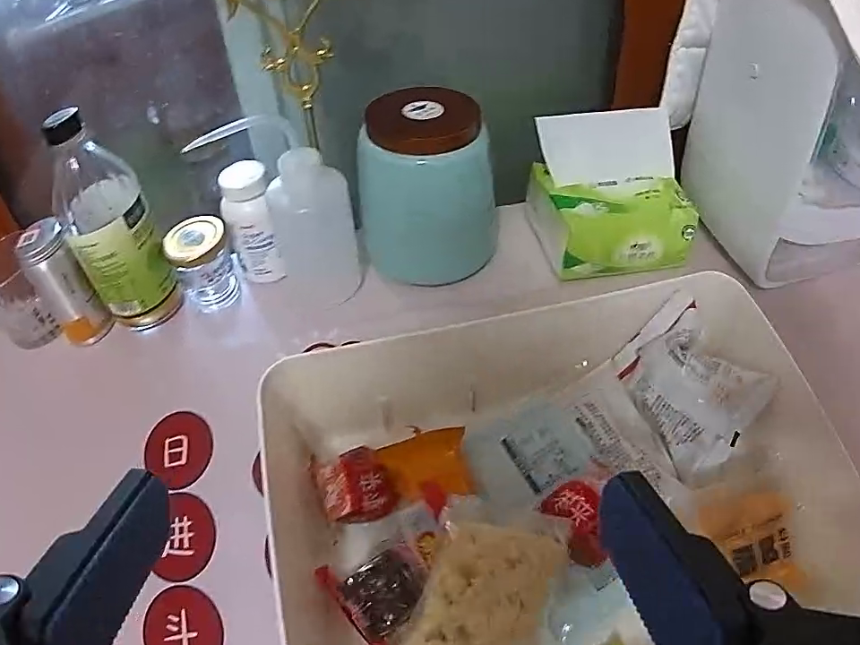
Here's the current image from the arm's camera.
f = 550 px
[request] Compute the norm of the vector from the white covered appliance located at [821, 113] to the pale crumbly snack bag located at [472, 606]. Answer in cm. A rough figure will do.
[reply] 38 centimetres
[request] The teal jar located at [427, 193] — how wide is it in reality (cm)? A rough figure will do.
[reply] 10 centimetres
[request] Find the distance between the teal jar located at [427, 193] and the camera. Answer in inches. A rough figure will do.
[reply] 15 inches
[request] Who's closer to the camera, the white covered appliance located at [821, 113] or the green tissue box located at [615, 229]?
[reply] The white covered appliance
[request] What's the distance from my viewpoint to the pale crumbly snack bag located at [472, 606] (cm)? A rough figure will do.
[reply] 23 centimetres
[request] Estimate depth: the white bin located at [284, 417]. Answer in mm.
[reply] 315 millimetres
